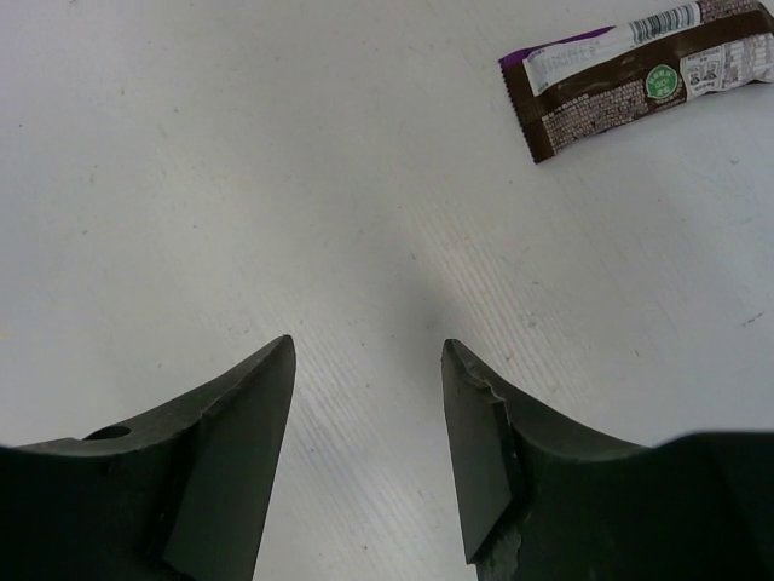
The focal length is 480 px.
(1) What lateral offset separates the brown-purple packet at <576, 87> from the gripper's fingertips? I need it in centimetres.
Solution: Right: 10.3 centimetres.
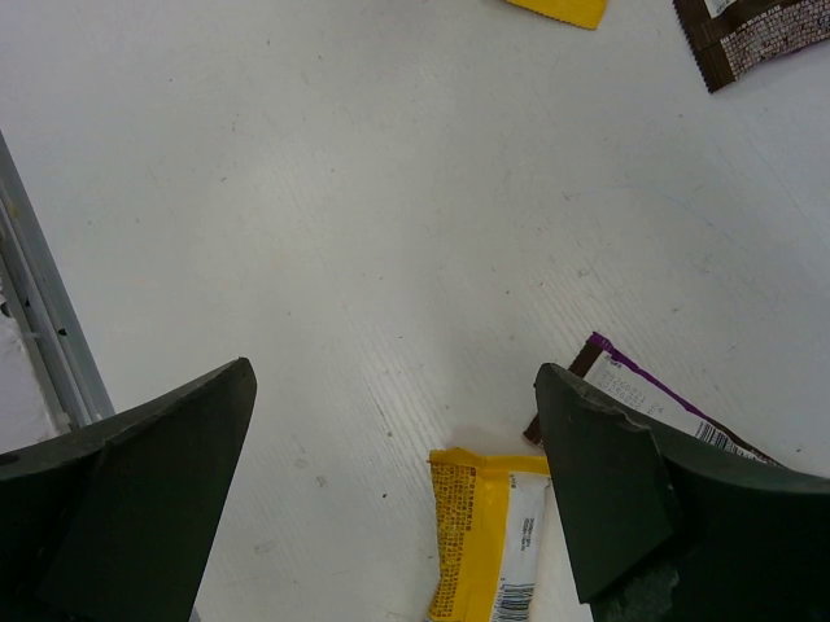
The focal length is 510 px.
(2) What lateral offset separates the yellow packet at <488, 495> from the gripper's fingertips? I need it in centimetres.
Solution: Right: 4.0 centimetres.
